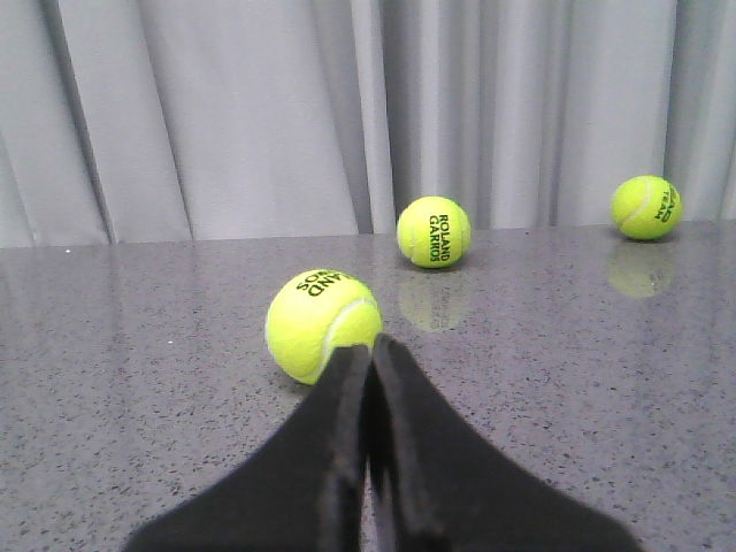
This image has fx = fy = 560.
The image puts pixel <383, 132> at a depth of 64 centimeters.
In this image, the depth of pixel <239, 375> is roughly 36 centimeters.
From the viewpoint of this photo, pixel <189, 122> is 64 centimeters away.
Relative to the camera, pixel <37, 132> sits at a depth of 63 centimeters.
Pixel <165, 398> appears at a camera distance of 34 centimeters.
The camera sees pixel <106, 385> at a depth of 35 centimeters.
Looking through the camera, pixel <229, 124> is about 64 centimeters away.
